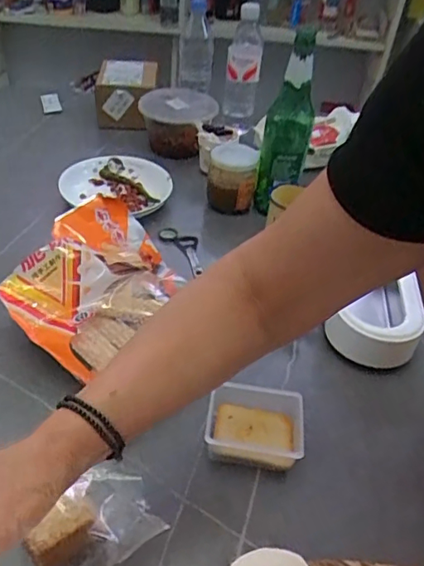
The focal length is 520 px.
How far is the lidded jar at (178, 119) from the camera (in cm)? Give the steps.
Endpoints: (138, 108), (218, 108)
Physical span ≈ 15.4 cm
Apparent span = 218 − 138 = 80 px
Distance = focal length × physical span / apparent span = 520 × 15.4 / 80 = 100.1 cm
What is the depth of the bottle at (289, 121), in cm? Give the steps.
Endpoints: (299, 29), (266, 214)
Physical span ≈ 27.6 cm
Apparent span = √((299 − 266)² + (214 − 29)²) = 188 px
Distance = focal length × physical span / apparent span = 520 × 27.6 / 188 = 76.3 cm
